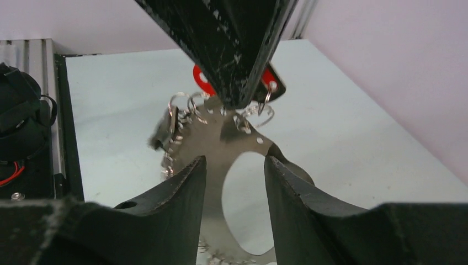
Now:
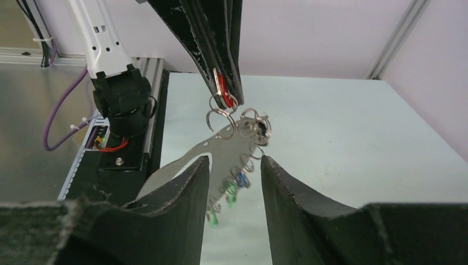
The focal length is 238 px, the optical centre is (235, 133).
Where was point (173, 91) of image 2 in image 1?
[76, 82]
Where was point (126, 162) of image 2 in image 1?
[28, 195]
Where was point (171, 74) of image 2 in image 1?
[68, 59]
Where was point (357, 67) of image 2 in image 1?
hidden
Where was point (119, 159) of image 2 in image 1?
[16, 194]
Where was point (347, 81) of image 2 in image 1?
hidden
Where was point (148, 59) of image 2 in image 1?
[27, 42]
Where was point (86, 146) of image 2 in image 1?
out of view
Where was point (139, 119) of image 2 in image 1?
[34, 131]
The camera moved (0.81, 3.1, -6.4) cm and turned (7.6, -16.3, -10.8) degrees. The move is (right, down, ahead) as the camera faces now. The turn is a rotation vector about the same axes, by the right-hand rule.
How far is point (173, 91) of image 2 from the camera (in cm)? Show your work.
Same point in image 1: (76, 82)
Lens distortion: small
Corrected for the turn = (76, 82) rotated by (-7.6, 16.3, 10.8) degrees = (170, 100)
Disparity in y = 100 − 91 = 9 px, too small to triangulate
Depth by eye ≈ 61.7 cm
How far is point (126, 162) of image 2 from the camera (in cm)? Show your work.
Same point in image 1: (28, 195)
Lens distortion: small
Corrected for the turn = (28, 195) rotated by (-7.6, 16.3, 10.8) degrees = (112, 187)
Disparity in y = 187 − 162 = 25 px
Pixels from centre = 187 − 133 = 54 px
Depth = (focal length × move down − pixels from centre × move ahead) / disparity = (238 × 3.1 − 54 × (-6.4)) / 25 = (737.8 − (-345.6)) / 25 = 1083.4 / 25 = 43.3 cm
